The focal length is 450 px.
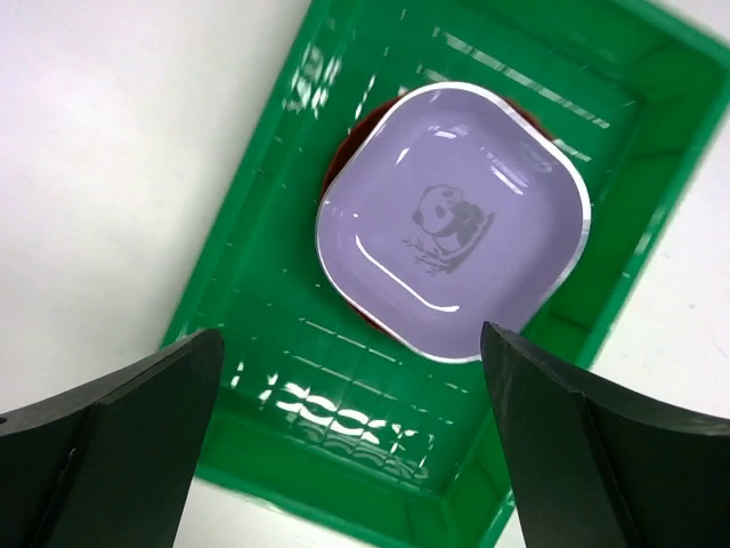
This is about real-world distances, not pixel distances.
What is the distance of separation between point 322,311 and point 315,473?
0.11 metres

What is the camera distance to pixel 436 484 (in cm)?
34.4

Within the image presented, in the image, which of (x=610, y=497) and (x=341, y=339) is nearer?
(x=610, y=497)

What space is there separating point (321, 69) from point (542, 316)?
22.8 centimetres

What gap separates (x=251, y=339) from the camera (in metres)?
0.32

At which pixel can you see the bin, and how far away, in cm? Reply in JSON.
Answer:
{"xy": [245, 230], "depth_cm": 28.3}

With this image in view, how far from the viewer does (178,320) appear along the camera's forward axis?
0.26 metres

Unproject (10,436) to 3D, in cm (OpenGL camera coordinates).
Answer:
(-5.1, -2.3, -6.4)

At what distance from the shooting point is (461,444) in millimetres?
340

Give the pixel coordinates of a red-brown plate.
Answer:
(341, 159)

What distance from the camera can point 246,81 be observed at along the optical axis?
0.963 feet

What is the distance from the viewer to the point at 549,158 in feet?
0.85

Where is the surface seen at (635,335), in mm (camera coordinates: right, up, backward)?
(206, -44, -343)

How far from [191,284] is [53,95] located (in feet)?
0.53

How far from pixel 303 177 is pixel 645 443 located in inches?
10.60

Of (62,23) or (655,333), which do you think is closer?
(62,23)

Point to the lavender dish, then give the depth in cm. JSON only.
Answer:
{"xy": [456, 257], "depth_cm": 29.3}

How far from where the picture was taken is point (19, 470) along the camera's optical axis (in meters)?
0.06

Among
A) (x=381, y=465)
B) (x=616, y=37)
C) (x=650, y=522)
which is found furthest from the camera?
(x=381, y=465)

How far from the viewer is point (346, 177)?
0.25m
